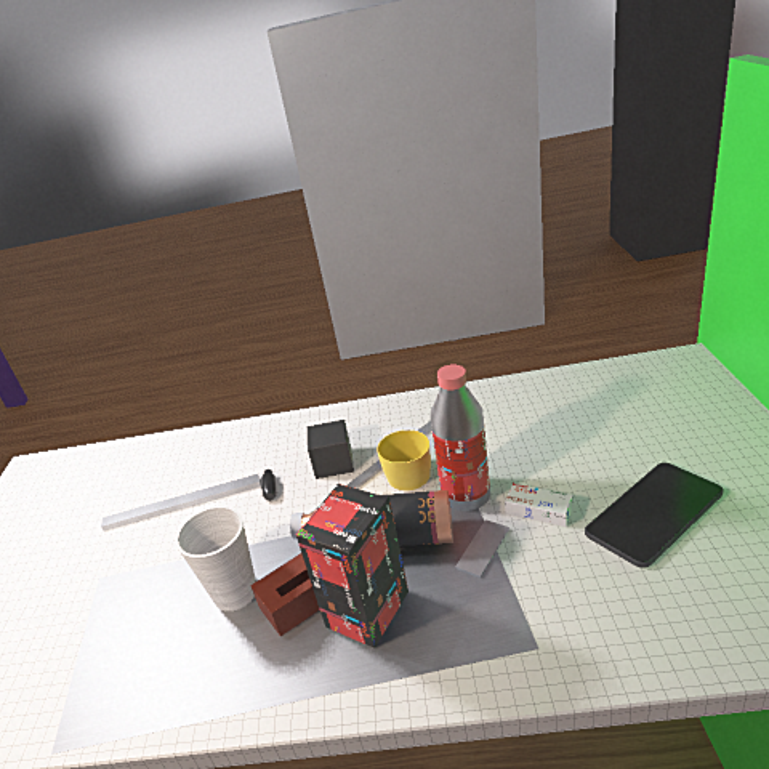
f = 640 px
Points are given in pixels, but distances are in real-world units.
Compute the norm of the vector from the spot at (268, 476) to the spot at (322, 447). 3 in.
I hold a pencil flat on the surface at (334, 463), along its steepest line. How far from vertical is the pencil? 0 deg.
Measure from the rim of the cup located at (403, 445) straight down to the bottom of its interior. 2 in.
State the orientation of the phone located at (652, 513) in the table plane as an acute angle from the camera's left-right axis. 40 deg.
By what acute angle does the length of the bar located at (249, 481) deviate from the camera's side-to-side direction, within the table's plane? 15 deg.
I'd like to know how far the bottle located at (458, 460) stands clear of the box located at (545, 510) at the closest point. 1 in.
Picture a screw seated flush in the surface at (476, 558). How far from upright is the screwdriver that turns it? 0 deg.
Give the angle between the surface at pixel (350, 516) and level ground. 0 deg.
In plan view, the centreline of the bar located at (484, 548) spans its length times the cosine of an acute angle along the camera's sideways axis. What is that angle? 58 deg.
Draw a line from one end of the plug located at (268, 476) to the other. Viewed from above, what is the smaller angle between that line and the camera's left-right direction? 79 deg.
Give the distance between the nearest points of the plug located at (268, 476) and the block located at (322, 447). 2 in.
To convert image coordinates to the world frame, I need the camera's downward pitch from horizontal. 33 deg.
